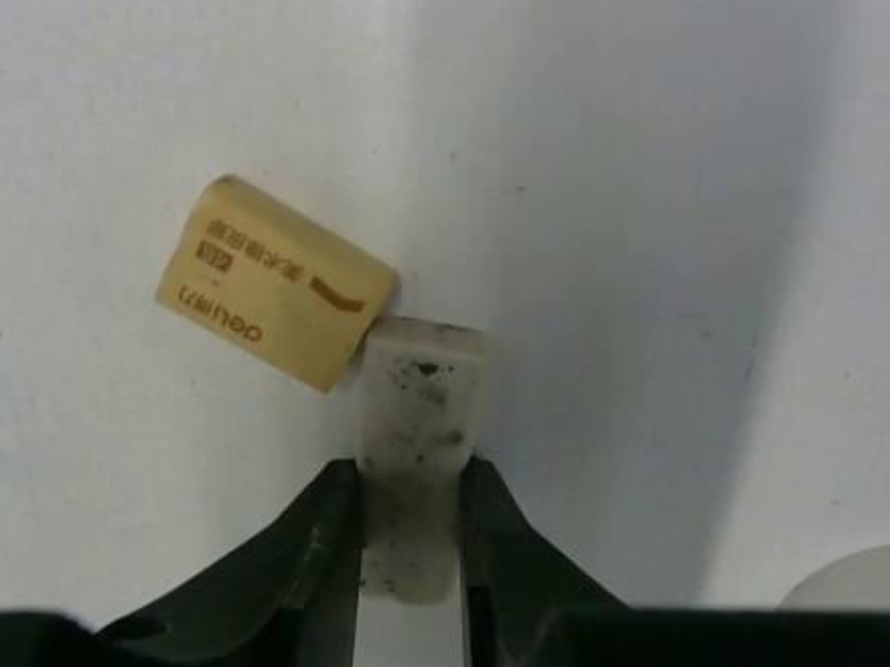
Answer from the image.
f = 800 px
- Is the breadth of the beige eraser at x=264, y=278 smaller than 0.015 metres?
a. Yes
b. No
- b. No
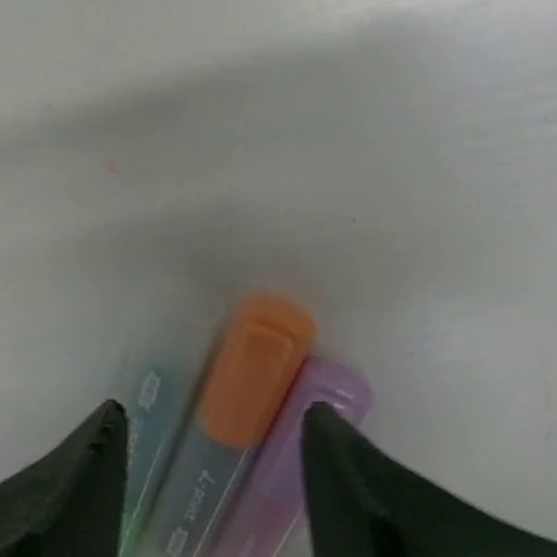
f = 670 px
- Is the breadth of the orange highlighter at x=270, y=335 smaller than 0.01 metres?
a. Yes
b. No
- b. No
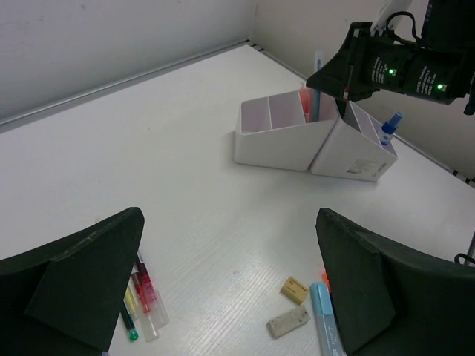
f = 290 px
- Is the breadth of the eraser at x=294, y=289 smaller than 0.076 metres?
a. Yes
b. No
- a. Yes
